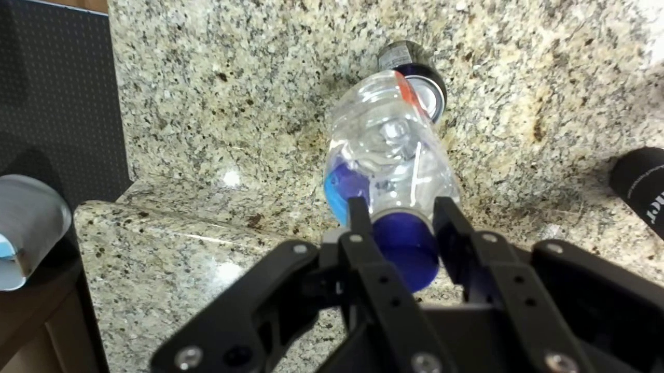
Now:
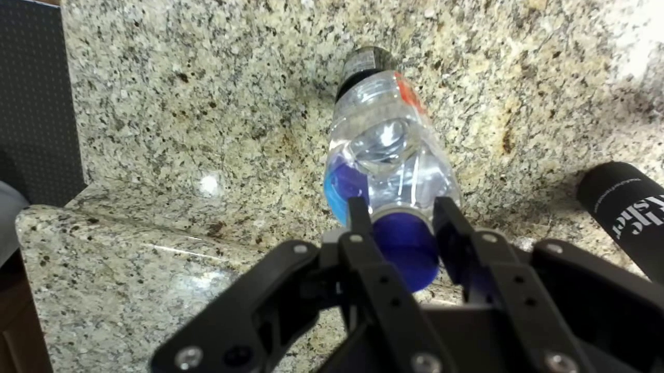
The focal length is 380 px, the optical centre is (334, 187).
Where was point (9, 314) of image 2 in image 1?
[50, 306]
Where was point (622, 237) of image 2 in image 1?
[657, 222]
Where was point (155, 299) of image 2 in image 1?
[201, 287]
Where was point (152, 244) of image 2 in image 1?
[198, 235]
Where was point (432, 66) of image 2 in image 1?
[464, 58]
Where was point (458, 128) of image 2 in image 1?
[489, 118]
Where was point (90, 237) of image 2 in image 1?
[142, 230]
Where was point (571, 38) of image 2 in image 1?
[604, 24]
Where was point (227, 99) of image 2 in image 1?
[264, 96]
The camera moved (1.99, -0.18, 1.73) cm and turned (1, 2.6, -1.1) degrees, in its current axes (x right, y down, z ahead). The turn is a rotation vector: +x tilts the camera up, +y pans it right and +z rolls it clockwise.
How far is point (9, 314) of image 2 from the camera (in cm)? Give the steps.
In image 1: (50, 306)
Lens distortion: small
With the camera's turn undone = (50, 306) rotated by (-1, -2.6, 1.1) degrees = (18, 312)
Shift in x = 18 − 9 = 9 px, too small to triangulate
Depth ≈ 158.3 cm
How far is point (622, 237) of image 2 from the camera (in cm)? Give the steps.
In image 1: (657, 222)
Lens distortion: small
With the camera's turn undone = (657, 222) rotated by (-1, -2.6, 1.1) degrees = (628, 233)
Shift in x = 628 − 622 = 6 px, too small to triangulate
Depth ≈ 39.0 cm
